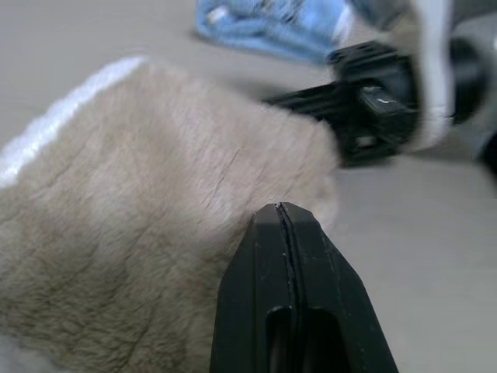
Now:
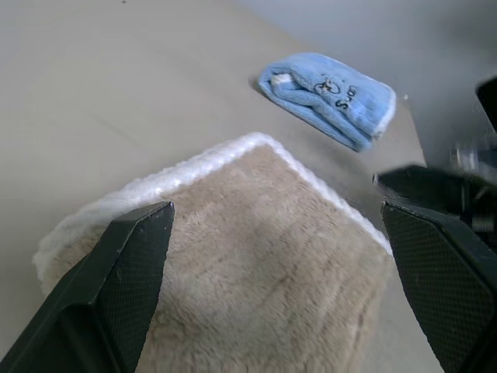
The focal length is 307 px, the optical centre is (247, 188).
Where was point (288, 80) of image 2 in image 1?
[223, 13]
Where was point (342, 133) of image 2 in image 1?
[301, 51]
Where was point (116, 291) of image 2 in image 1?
on the gripper
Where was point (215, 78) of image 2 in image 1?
[146, 39]
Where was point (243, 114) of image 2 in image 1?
[182, 62]
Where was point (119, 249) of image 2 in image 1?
on the gripper
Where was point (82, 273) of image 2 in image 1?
on the gripper
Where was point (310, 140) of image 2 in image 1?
[266, 67]
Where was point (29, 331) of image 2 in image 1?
on the gripper
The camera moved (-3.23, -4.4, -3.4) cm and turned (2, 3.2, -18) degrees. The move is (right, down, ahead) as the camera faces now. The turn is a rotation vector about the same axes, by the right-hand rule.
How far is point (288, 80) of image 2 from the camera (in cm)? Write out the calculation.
Match in image 1: (223, 13)
Lens distortion: small
Without the rotation = (223, 13) rotated by (-2, -3.2, 18) degrees = (259, 25)
Disparity in y = 25 - 80 = -55 px
Pixels from centre = 25 - 188 = -163 px
Depth = (focal length · move down - pixels from centre · move ahead) / disparity = (307 · (-4.4) - (-163) · (-3.4)) / (-55) = (-1350.8 - 554.2) / (-55) = -1905 / (-55) = 34.6 cm
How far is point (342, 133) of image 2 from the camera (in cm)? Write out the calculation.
Match in image 1: (301, 51)
Lens distortion: small
Without the rotation = (301, 51) rotated by (-2, -3.2, 18) degrees = (320, 85)
Disparity in y = 85 - 133 = -48 px
Pixels from centre = 85 - 188 = -103 px
Depth = (focal length · move down - pixels from centre · move ahead) / disparity = (307 · (-4.4) - (-103) · (-3.4)) / (-48) = (-1350.8 - 350.2) / (-48) = -1701 / (-48) = 35.4 cm
